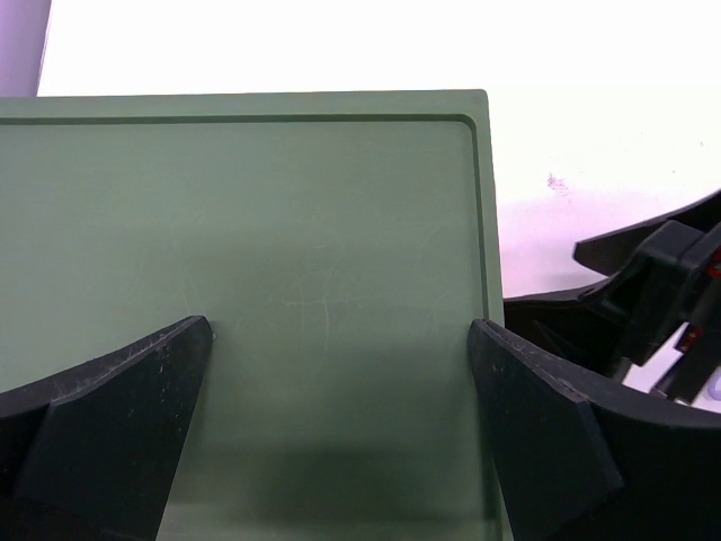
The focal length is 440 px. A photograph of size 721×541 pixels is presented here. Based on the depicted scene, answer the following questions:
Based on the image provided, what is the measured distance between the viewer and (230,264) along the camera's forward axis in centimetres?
15.2

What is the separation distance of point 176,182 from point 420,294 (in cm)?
9.9

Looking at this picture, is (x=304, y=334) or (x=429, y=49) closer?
(x=304, y=334)

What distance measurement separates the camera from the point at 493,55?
0.418 metres

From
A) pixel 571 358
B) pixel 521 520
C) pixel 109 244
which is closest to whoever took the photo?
pixel 521 520

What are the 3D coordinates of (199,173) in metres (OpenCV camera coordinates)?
(-0.058, -0.039, 0.164)

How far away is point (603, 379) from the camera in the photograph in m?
0.092

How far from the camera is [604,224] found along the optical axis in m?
0.381

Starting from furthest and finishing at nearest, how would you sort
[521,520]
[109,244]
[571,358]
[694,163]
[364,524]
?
1. [694,163]
2. [571,358]
3. [109,244]
4. [364,524]
5. [521,520]

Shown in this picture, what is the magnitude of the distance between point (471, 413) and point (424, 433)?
0.017 metres

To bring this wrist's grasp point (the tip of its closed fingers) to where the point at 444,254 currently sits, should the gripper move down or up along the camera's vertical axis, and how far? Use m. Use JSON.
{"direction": "up", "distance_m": 0.025}

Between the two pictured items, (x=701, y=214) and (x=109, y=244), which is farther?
(x=701, y=214)

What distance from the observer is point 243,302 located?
14.9cm

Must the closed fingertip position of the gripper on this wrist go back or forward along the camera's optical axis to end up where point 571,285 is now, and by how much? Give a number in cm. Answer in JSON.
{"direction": "forward", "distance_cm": 22.2}

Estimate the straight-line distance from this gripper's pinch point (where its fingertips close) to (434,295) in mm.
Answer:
34

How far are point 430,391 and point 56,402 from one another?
10.2 cm

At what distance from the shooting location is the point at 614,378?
18.4 centimetres

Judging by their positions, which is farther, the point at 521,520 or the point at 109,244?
the point at 109,244

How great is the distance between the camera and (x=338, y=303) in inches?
5.96

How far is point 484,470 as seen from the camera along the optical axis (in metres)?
0.142

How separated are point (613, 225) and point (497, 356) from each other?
32.4 cm

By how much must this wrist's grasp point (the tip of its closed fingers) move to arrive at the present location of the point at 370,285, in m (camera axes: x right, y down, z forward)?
(0.010, -0.014, 0.004)

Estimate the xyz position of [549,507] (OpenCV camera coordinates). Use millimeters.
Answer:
(40, 48, 91)

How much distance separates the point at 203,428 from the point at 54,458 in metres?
0.067

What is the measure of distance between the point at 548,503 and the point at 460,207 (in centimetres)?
9.9

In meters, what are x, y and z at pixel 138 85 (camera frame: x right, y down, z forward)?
(-0.212, -0.187, 0.423)

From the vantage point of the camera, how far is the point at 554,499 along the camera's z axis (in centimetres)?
8.8
